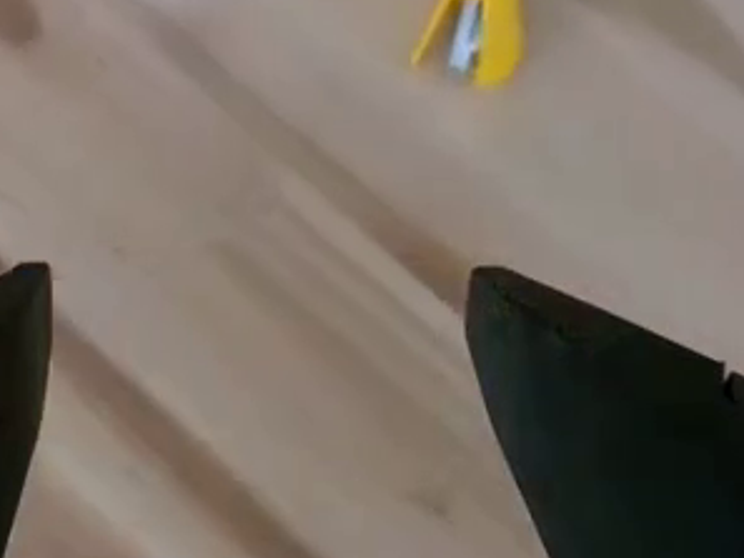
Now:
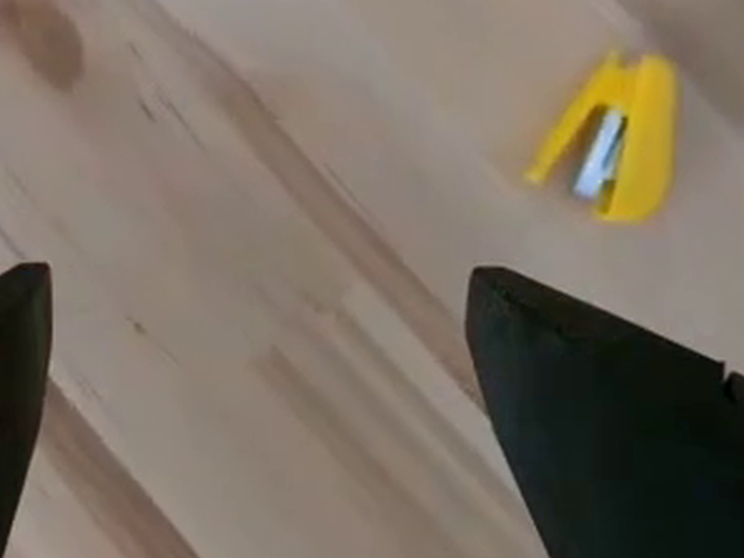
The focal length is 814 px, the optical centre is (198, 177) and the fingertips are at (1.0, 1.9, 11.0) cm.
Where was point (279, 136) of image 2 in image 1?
[208, 61]
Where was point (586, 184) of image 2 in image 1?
[457, 59]
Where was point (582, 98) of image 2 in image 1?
out of view
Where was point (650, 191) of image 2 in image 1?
[508, 55]
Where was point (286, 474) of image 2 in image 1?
[253, 350]
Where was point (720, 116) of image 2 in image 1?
out of view
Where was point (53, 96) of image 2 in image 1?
[15, 54]
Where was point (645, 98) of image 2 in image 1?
out of view
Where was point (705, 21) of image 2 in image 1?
out of view
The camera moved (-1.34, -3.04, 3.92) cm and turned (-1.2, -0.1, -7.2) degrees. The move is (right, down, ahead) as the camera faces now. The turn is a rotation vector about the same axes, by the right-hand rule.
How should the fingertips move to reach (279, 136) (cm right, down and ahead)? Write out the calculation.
Same point in image 1: (208, 61)
Lens distortion: small
With the camera's turn undone = (208, 61) rotated by (1.2, 0.1, 7.2) degrees = (225, 46)
Disparity in y = 46 - 136 = -90 px
Pixels from centre = 46 - 177 = -131 px
Depth = (focal length * move down - pixels from centre * move ahead) / disparity = (814 * (-3.04) - (-131) * 3.92) / (-90) = (-2474.56 - (-513.52)) / (-90) = -1961.04 / (-90) = 21.8 cm
Right of the camera = (x - centre x) * depth / focal length = (279 - 198) * 21.8 / 814 = 2.2 cm
Down from the camera = (y - centre y) * depth / focal length = (136 - 177) * 21.8 / 814 = -1.1 cm
From the fingertips = (right, down, depth) - fingertips = (2.2, -1.1, 21.8) - (1.0, 1.9, 11.0) = (1.2, -3.0, 10.8) cm
Between the fingers? no
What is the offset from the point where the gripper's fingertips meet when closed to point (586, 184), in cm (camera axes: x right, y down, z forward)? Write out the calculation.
Same point in image 1: (457, 59)
Lens distortion: small
With the camera's turn undone = (457, 59) rotated by (1.2, 0.1, 7.2) degrees = (473, 75)
Disparity in x = 473 - 586 = -113 px
Pixels from centre = 473 - 198 = 275 px
Depth = (focal length * move right - pixels from centre * move ahead) / disparity = (814 * (-1.34) - 275 * 3.92) / (-113) = (-1090.76 - 1078) / (-113) = -2168.76 / (-113) = 19.2 cm
Right of the camera = (x - centre x) * depth / focal length = (586 - 198) * 19.2 / 814 = 9.2 cm
Down from the camera = (y - centre y) * depth / focal length = (184 - 177) * 19.2 / 814 = 0.2 cm
From the fingertips = (right, down, depth) - fingertips = (9.2, 0.2, 19.2) - (1.0, 1.9, 11.0) = (8.2, -1.7, 8.2) cm
Between the fingers? no
